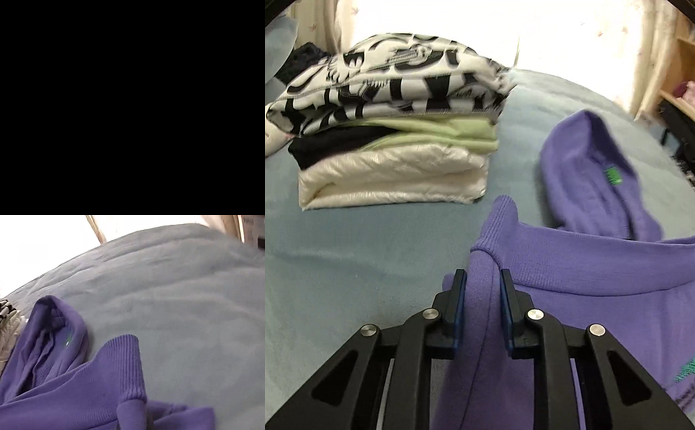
Question: Report the depth value at the surface at (177, 293).
Answer: about 40.8 cm

Question: Guess how far the surface at (200, 407) is from the lens.
Answer: about 19.8 cm

Question: Camera distance of the surface at (187, 220)?
Answer: about 101.7 cm

Question: The surface at (133, 274) is it farther from camera than the surface at (1, 289)? (yes/no)
Answer: no

Question: How much distance separates the camera from the surface at (178, 419)?
Answer: about 17.5 cm

Question: Say how far the surface at (231, 405) is from the surface at (187, 220).
Answer: about 111.6 cm

Question: Tell me the distance from the camera to the surface at (231, 405).
Answer: about 18.5 cm

